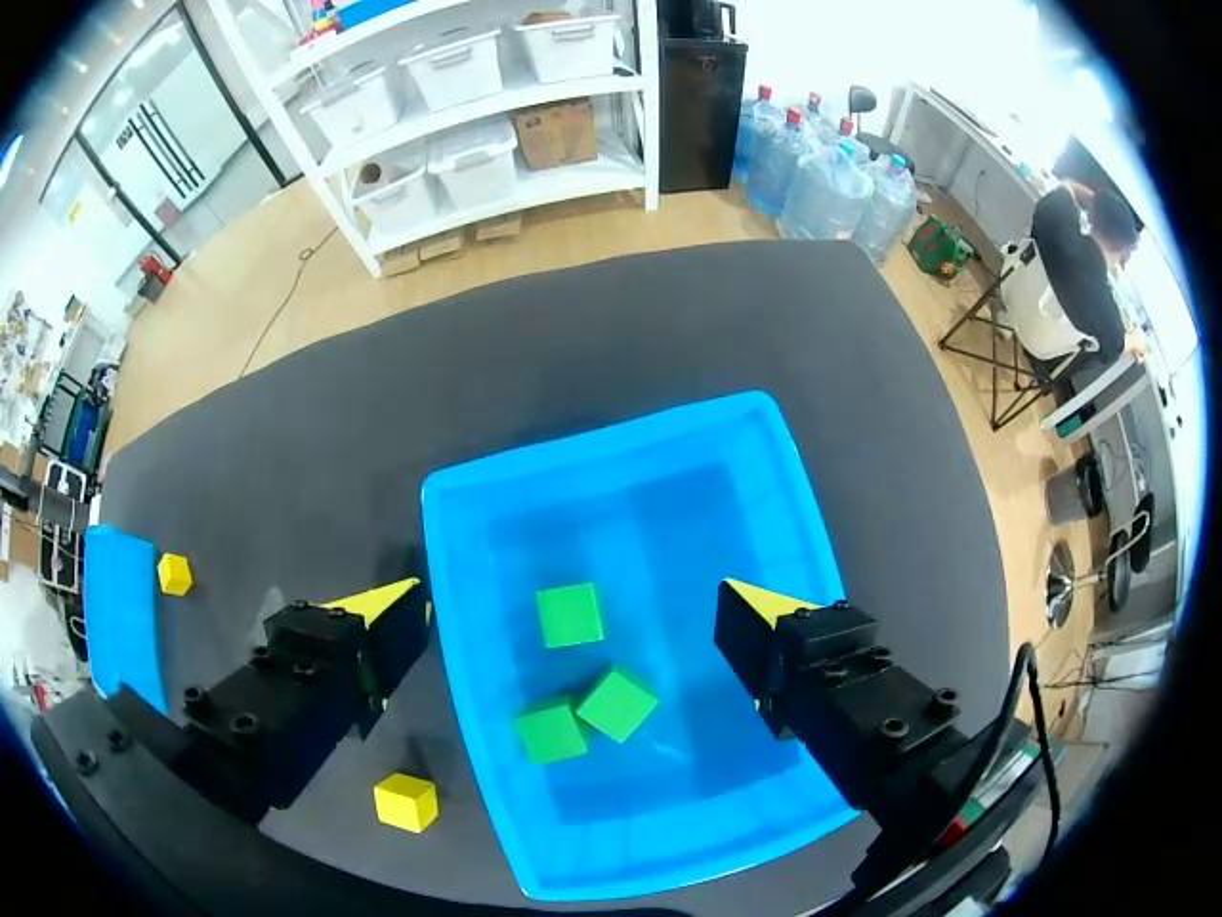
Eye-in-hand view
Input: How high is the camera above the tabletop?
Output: The camera is at 23 centimetres.
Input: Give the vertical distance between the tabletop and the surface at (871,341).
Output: Its height is 0 centimetres.
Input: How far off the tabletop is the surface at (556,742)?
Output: Its height is 3 centimetres.
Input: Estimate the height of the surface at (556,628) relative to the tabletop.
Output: It's 4 centimetres up.
